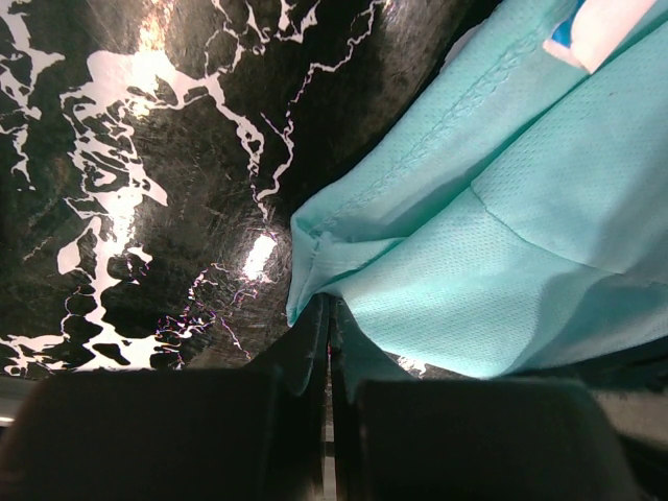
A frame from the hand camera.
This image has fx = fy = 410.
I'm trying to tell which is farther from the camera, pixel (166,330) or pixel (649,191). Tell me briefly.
Pixel (166,330) is farther.
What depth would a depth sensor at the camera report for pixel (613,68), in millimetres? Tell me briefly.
I'd estimate 96 millimetres.
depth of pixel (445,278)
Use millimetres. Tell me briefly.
Depth: 133 millimetres.
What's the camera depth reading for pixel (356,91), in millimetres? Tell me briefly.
I'd estimate 99 millimetres.
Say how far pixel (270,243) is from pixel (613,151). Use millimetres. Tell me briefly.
They're about 102 millimetres apart.
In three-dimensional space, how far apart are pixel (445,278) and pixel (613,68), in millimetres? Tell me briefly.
About 71 millimetres apart.
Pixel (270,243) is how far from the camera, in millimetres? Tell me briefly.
It's 132 millimetres away.
